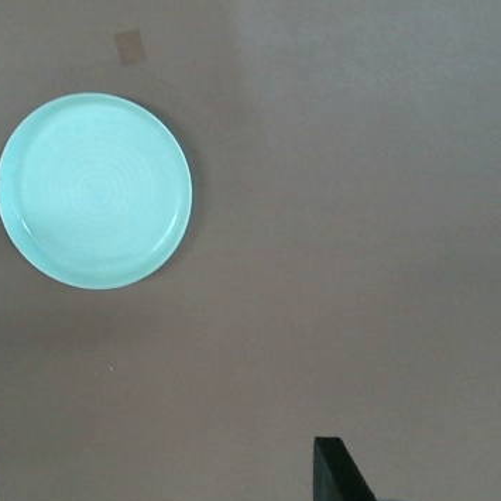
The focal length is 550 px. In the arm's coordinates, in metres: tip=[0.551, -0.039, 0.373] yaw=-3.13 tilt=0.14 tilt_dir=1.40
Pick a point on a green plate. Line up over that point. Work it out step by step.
Green plate: at (96, 191)
Where the gripper would land: (188, 221)
Offset right in the picture ≈ -0.088 m
Offset up in the picture ≈ 0.030 m
Picture right, in the arm's axes = (cos(yaw), sin(yaw)) = (cos(-3.13), sin(-3.13)) = (-1.000, -0.012)
Picture up, in the arm's axes = (-sin(yaw), cos(yaw)) = (0.012, -1.000)
Move = offset right × picture right + offset up × picture up = -0.088 × (-1.000, -0.012) + 0.030 × (0.012, -1.000) = (0.088, -0.029) m
Target = tip + move = (0.551, -0.039) + (0.088, -0.029) = (0.639, -0.068) m
Length of the move = √(0.088² + (-0.029)²) = 0.093 m
Lined up already (within 0.02 m)? 0.093 ≥ 0.02, so no
